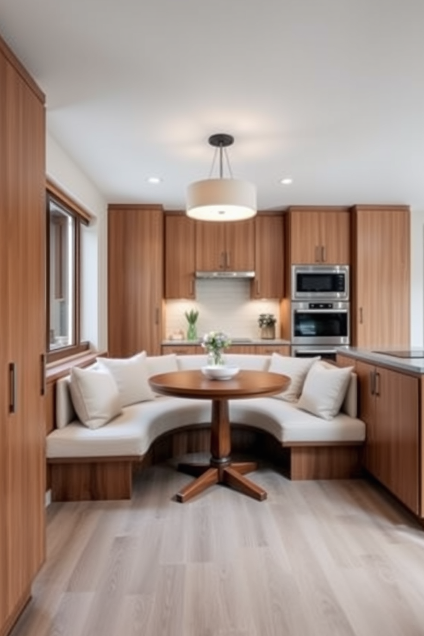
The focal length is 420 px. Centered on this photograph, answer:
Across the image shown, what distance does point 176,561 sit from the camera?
2053mm

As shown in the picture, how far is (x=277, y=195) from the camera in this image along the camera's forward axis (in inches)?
173

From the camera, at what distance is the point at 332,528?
2.36 metres

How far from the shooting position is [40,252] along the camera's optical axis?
1970mm

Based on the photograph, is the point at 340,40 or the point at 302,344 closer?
the point at 340,40

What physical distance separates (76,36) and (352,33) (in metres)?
1.18

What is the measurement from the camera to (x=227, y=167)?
3.53 m

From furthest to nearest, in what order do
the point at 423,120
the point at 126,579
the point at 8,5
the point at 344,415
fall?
the point at 344,415 → the point at 423,120 → the point at 126,579 → the point at 8,5

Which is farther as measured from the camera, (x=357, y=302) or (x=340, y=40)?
(x=357, y=302)

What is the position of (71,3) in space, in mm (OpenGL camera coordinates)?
(-540, 1207, -1599)

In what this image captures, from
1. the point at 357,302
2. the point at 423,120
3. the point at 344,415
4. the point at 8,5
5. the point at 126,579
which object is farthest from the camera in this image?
the point at 357,302

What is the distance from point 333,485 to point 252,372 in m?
1.01

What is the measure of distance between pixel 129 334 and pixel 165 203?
1550 mm

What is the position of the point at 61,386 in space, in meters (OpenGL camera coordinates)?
(-1.05, -0.47, -2.89)

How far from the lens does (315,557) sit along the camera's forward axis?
2085mm

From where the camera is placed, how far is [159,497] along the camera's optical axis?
2.79m

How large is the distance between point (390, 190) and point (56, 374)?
3.61 m

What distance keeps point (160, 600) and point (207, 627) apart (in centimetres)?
26

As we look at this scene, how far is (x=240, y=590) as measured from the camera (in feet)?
6.00

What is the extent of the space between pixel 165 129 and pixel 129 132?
250mm

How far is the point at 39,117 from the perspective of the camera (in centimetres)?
192

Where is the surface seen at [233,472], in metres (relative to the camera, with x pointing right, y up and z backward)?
(0.15, -1.10, -2.94)

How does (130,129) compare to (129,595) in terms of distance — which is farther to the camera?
(130,129)
